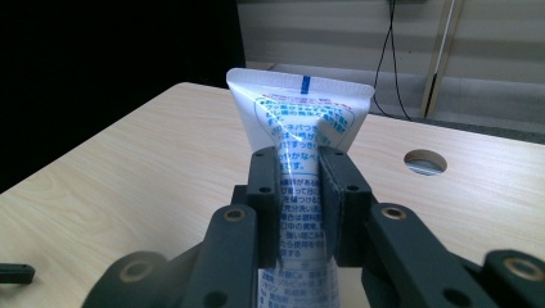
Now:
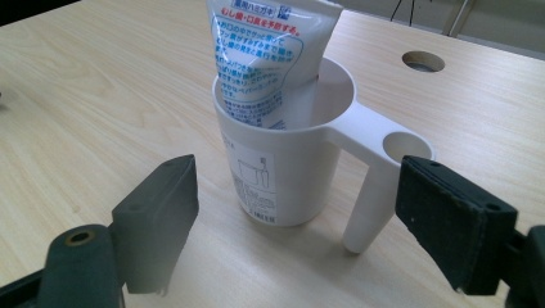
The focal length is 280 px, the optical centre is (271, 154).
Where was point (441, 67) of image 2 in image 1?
[444, 166]
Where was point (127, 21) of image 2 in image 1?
[140, 153]
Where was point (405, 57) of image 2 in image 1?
[406, 157]
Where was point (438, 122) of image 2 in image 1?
[457, 239]
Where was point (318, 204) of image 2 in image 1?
out of view
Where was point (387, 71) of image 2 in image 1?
[393, 180]
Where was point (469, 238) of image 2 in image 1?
on the gripper
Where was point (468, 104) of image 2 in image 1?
[481, 211]
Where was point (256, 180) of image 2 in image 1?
out of view
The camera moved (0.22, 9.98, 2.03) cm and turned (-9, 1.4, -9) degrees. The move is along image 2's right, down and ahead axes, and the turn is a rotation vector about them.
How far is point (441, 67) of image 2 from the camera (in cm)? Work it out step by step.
Same point in image 1: (444, 166)
Lens distortion: small
With the camera's turn undone = (444, 166) rotated by (9, -1.4, 9) degrees = (434, 148)
Parallax in y = 148 - 67 = 81 px
Pixels from centre = 148 - 154 = -6 px
Depth = (focal length · move down - pixels from centre · move ahead) / parallax = (280 · 9.98 - (-6) · 2.03) / 81 = (2794.4 - (-12.18)) / 81 = 2806.58 / 81 = 34.6 cm
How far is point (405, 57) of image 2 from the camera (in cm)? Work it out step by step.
Same point in image 1: (406, 157)
Lens distortion: small
With the camera's turn undone = (406, 157) rotated by (9, -1.4, 9) degrees = (400, 134)
Parallax in y = 134 - 57 = 77 px
Pixels from centre = 134 - 154 = -20 px
Depth = (focal length · move down - pixels from centre · move ahead) / parallax = (280 · 9.98 - (-20) · 2.03) / 77 = (2794.4 - (-40.6)) / 77 = 2835 / 77 = 36.8 cm
